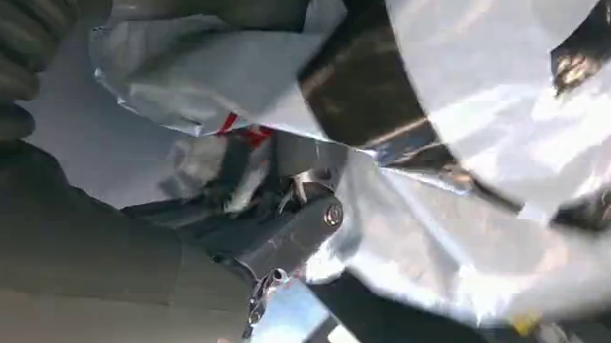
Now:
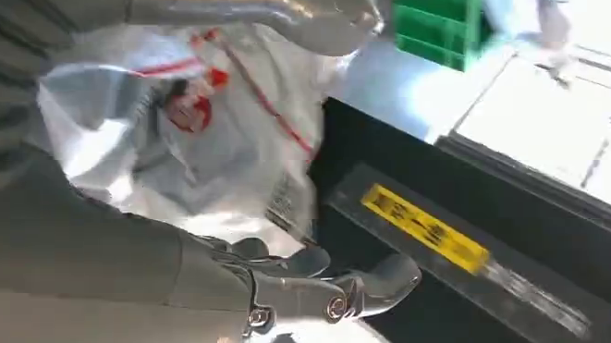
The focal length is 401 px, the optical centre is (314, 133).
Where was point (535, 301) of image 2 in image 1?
out of view
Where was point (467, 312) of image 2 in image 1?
out of view
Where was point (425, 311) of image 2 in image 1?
out of view
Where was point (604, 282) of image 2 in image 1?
out of view
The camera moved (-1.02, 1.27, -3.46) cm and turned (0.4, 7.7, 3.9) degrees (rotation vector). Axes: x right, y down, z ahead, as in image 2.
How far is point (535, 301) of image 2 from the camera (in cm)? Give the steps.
Same point in image 1: out of view, so can't triangulate
Depth ≈ 25.3 cm
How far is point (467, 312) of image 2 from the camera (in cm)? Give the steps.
Same point in image 1: out of view, so can't triangulate
Depth ≈ 25.8 cm
